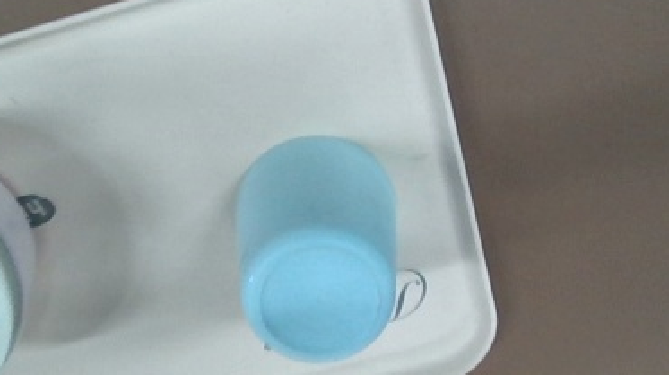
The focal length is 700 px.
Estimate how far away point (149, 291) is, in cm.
33.9
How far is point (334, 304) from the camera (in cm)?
25.0
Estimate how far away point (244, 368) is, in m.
0.355
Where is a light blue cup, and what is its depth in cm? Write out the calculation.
Position in the image: (314, 196)
Edge pixels: (241, 249), (395, 249)
Size in pixels = 395 − 241 = 154 px
Physical size ≈ 5.7 cm
Depth = focal length × physical size / size in pixels = 700 × 5.7 / 154 = 25.9 cm
